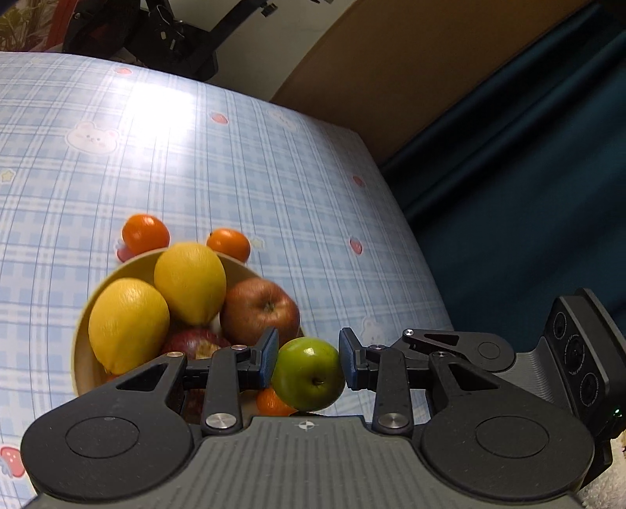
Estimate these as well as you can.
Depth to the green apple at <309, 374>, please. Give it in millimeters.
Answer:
about 124 millimeters
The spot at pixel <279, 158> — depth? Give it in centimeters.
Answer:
about 38.6 centimeters
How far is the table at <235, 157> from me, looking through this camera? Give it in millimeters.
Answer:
about 331 millimeters
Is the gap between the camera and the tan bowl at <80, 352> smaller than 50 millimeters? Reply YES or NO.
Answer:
NO
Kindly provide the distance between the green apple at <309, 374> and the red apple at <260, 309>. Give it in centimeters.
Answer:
about 8.8 centimeters
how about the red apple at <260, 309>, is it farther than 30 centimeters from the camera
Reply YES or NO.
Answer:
NO
